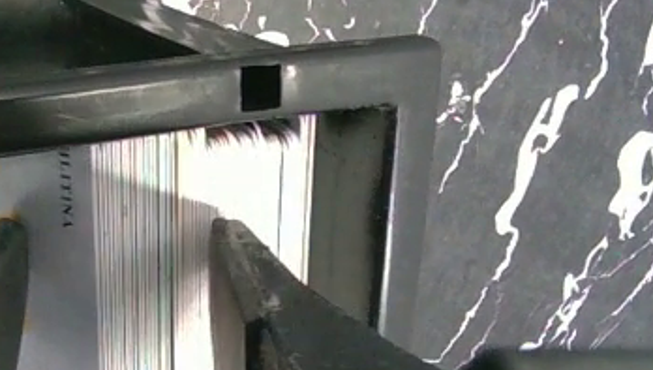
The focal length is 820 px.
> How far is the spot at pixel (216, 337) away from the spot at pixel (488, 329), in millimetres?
183 mm.
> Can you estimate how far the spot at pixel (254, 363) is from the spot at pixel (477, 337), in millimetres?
215 mm.
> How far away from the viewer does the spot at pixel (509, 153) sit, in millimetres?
273 mm.
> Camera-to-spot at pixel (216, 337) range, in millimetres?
129 mm.
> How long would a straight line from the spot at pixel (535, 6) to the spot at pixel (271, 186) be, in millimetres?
144 mm.
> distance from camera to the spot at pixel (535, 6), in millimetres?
259 mm.
